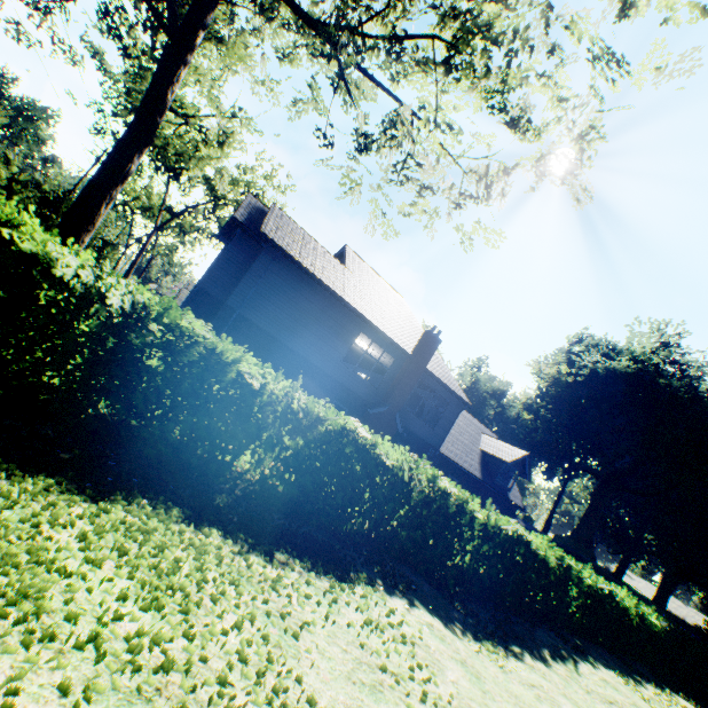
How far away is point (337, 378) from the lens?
742 inches

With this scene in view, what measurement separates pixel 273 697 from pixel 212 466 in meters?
4.33

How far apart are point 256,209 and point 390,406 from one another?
39.4ft

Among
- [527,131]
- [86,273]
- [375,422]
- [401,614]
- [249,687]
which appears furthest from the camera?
[375,422]

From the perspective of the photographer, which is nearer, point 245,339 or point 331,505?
point 331,505

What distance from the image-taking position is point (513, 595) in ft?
37.5

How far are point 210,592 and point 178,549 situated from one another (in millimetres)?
721

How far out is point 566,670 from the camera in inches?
385

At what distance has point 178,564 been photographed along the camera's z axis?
13.6 ft

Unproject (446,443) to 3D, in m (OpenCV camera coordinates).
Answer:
(5.97, 5.86, 23.76)

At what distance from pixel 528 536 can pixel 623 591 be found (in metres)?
8.99

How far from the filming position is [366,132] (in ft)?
29.7

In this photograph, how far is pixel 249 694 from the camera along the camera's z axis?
3113 millimetres

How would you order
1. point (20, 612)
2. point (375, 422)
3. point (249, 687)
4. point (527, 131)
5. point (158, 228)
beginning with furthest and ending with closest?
point (158, 228), point (375, 422), point (527, 131), point (249, 687), point (20, 612)

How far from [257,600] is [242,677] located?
1.17 meters

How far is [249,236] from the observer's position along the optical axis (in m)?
16.1

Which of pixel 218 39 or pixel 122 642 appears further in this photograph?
pixel 218 39

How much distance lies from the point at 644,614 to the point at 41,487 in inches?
903

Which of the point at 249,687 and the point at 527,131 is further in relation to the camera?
the point at 527,131

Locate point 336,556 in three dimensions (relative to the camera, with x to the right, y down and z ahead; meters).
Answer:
(-0.34, 3.84, 6.92)

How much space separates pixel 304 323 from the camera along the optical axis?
693 inches

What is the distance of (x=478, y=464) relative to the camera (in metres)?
25.7

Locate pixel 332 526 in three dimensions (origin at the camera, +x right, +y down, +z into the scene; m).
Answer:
(-0.48, 3.87, 8.17)
